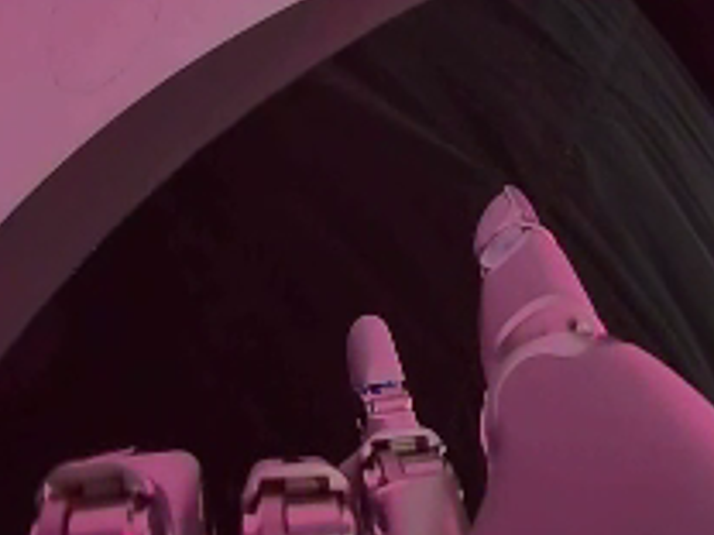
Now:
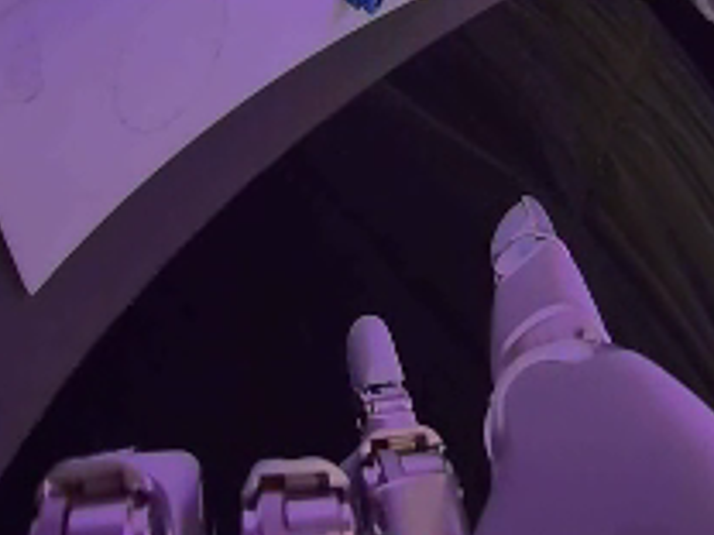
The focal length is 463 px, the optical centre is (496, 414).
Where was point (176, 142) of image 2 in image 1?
[115, 105]
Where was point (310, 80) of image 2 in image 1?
[263, 48]
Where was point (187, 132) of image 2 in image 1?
[126, 95]
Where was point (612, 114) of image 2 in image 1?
[589, 101]
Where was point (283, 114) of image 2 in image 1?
[234, 83]
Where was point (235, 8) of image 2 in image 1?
out of view
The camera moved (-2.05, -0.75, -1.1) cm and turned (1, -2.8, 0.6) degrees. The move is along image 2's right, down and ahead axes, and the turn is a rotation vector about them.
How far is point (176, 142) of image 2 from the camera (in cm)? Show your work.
Same point in image 1: (115, 105)
Lens distortion: too large to triangulate
Depth ≈ 18.7 cm
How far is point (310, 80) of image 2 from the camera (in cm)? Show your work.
Same point in image 1: (263, 48)
Lens distortion: too large to triangulate
Depth ≈ 30.2 cm
